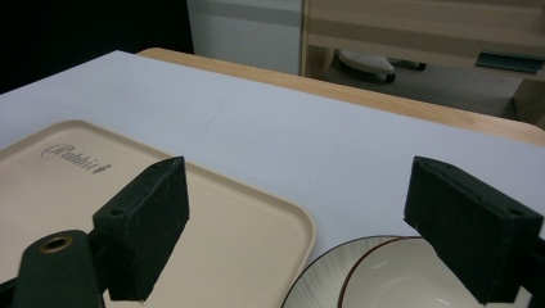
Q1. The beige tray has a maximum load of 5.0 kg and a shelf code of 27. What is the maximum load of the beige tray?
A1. The maximum load of the beige tray is 5.0 kg.

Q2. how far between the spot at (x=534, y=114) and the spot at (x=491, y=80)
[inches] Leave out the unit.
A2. 23.0

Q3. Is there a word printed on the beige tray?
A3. Yes, there is a word printed on the beige tray.

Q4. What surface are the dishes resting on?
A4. A white tabletop with a wooden edge

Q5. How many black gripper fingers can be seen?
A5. Two black gripper fingers can be seen.

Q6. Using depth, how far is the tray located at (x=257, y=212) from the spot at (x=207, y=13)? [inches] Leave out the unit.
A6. 60.6

